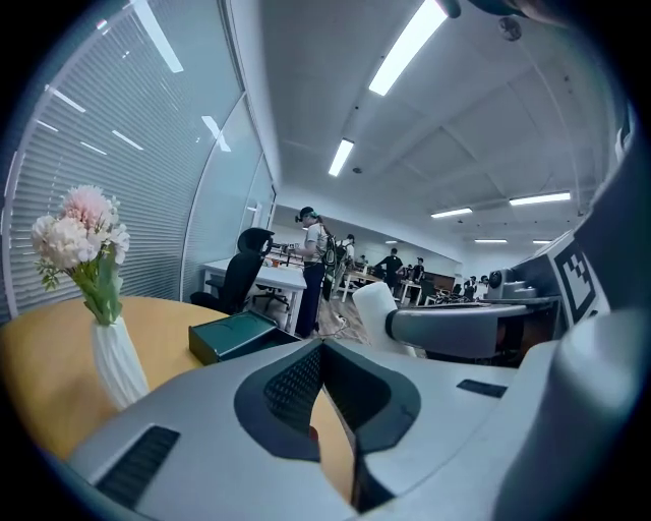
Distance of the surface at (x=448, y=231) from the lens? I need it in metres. That's 5.095 m.
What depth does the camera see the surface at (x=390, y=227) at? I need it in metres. Its depth is about 4.708 m.
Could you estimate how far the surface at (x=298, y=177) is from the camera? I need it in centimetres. Depth: 405.8 cm.
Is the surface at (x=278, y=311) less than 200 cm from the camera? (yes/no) No
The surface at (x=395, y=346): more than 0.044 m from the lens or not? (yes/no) Yes
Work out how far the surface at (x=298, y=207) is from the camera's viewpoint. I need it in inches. The depth is 165.1 in.
